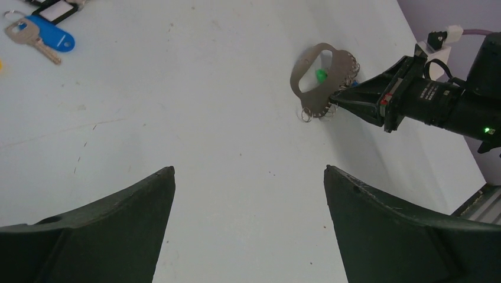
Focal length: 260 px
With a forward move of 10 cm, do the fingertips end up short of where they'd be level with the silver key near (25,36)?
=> yes
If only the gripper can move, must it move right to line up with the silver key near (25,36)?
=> no
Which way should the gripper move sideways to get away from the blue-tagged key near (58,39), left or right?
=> right
